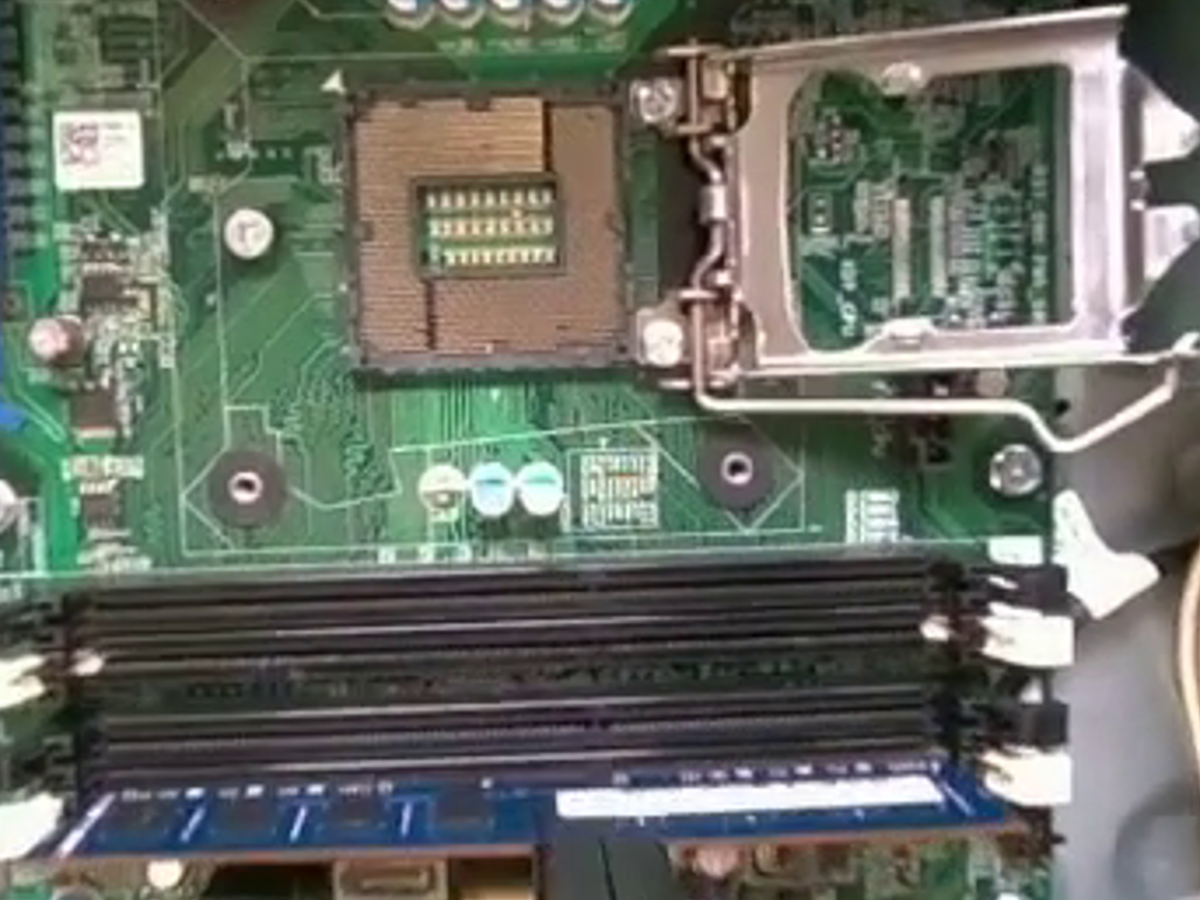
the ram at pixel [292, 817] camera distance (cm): 19.7
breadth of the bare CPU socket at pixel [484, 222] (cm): 4.0
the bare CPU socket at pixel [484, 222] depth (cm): 20.6
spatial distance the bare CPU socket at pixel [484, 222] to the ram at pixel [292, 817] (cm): 9.1
